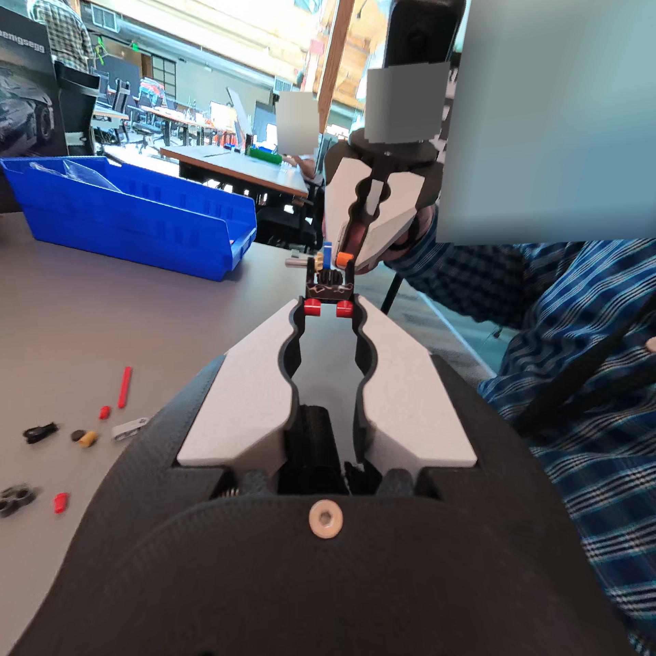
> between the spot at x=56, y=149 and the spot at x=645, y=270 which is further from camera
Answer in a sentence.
Of the spot at x=56, y=149 and the spot at x=645, y=270, the one farther from the camera is the spot at x=56, y=149.
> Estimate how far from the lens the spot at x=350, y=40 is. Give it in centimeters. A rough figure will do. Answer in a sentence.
The spot at x=350, y=40 appears at a camera distance of 473 cm.
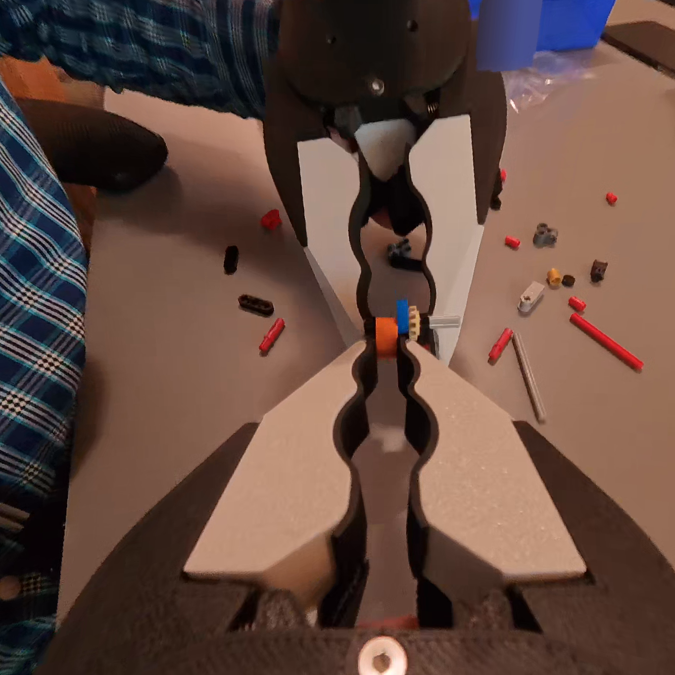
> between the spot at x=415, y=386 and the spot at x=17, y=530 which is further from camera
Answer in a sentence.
Of the spot at x=415, y=386 and the spot at x=17, y=530, the one farther from the camera is the spot at x=17, y=530.
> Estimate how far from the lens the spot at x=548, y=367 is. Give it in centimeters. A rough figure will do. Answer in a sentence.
The spot at x=548, y=367 appears at a camera distance of 21 cm.
